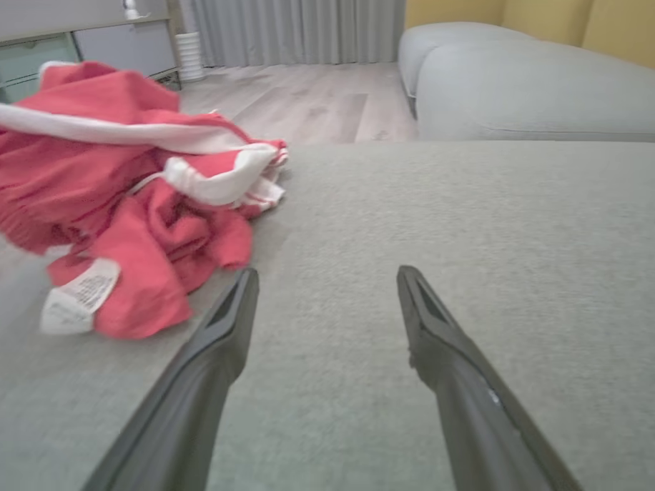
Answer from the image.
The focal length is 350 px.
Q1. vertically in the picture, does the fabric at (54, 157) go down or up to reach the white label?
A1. Down.

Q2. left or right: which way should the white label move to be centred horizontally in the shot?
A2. Right.

